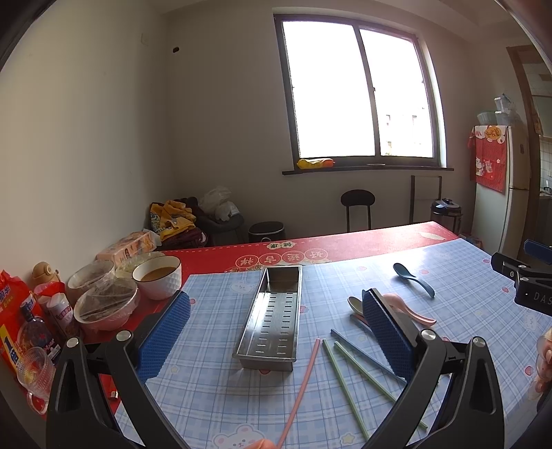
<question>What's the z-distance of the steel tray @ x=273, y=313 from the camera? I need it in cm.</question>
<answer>It's 42.3 centimetres away.</answer>
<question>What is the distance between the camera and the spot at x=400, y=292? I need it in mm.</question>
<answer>It's about 414 millimetres away.</answer>
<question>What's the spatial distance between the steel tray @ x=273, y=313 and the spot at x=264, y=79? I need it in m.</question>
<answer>Approximately 1.449 metres.</answer>
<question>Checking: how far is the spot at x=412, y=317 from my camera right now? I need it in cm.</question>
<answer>The spot at x=412, y=317 sits about 32.8 centimetres away.</answer>
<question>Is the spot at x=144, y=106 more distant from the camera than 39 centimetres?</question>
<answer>yes</answer>
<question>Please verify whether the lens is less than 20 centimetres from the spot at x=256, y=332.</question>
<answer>no</answer>
